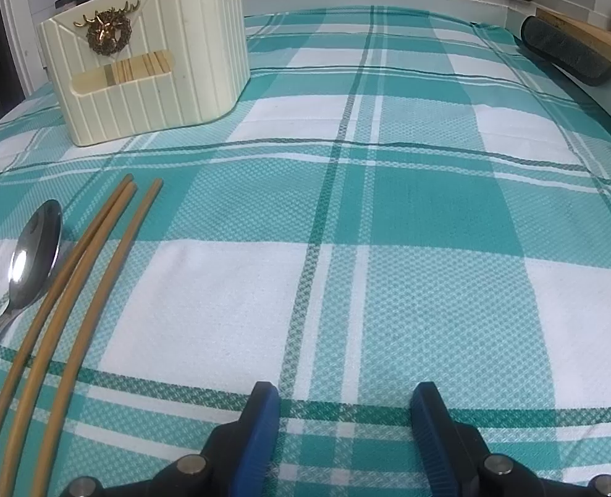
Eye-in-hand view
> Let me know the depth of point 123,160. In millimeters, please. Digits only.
252
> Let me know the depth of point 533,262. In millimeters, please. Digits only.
152
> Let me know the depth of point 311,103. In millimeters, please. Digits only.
287
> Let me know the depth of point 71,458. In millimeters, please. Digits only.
104
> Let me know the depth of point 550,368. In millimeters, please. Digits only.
114
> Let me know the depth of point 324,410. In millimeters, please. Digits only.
115
